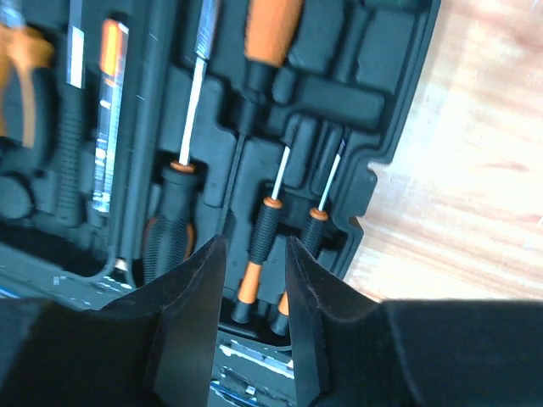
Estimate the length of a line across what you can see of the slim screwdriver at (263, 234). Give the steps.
True span ≈ 1.5 cm
Opposite edges: (253, 232), (274, 237)
Apparent span = √((274 − 253)² + (237 − 232)²) = 22 px
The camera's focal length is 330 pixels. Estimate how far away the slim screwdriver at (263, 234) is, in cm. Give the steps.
Depth = focal length × true span ÷ apparent span = 330 × 1.5 ÷ 22 = 22.5 cm
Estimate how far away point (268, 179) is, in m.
0.20
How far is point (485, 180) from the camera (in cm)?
20.4
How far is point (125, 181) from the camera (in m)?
0.22
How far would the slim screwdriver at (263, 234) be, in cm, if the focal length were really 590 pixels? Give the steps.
Depth = focal length × true span ÷ apparent span = 590 × 1.5 ÷ 22 = 40.2 cm
